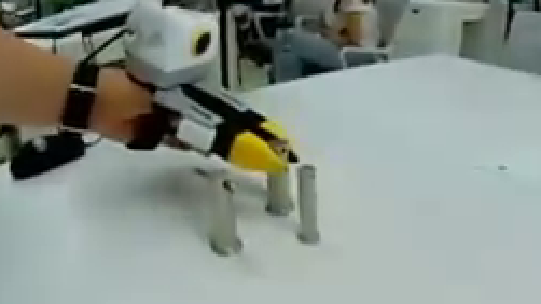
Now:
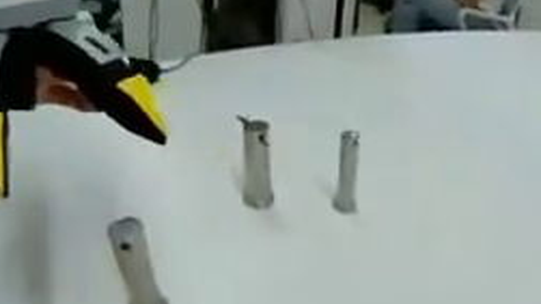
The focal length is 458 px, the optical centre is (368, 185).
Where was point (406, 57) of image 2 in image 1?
[319, 97]
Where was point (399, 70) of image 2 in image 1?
[311, 111]
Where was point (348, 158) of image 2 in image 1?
[307, 192]
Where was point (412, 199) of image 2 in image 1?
[367, 220]
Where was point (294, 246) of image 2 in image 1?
[276, 281]
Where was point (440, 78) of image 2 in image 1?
[351, 112]
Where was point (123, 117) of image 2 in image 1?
moved
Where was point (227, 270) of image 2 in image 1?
out of view
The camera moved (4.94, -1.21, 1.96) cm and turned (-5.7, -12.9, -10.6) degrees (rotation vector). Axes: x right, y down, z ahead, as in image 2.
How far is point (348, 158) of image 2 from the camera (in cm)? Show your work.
In image 1: (307, 192)
Lens distortion: small
Corrected for the turn = (307, 192) rotated by (5.7, 12.9, 10.6) degrees = (414, 145)
Shift in x = 414 - 348 = 66 px
Pixels from centre = 414 - 368 = 46 px
Depth = (focal length · move right - pixels from centre · move ahead) / shift = (458 · 4.94 - 46 · 1.96) / 66 = (2262.52 - 90.16) / 66 = 2172.36 / 66 = 32.9 cm
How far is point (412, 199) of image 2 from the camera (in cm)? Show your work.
In image 1: (367, 220)
Lens distortion: small
Corrected for the turn = (367, 220) rotated by (5.7, 12.9, 10.6) degrees = (469, 184)
Shift in x = 469 - 412 = 57 px
Pixels from centre = 469 - 368 = 101 px
Depth = (focal length · move right - pixels from centre · move ahead) / shift = (458 · 4.94 - 101 · 1.96) / 57 = (2262.52 - 197.96) / 57 = 2064.56 / 57 = 36.2 cm
